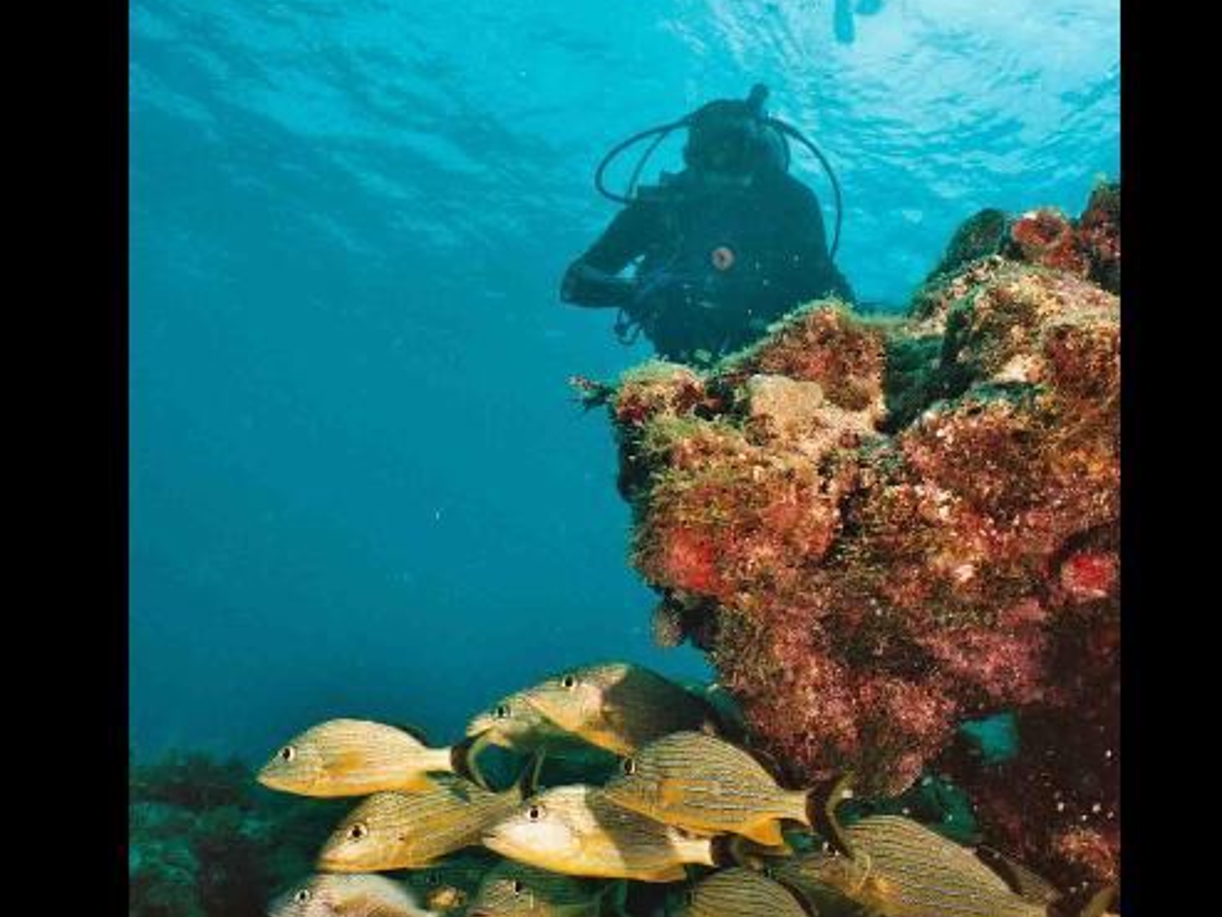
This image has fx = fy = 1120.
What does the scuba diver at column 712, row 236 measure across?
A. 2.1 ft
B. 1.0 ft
A
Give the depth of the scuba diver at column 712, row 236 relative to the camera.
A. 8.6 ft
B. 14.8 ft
A
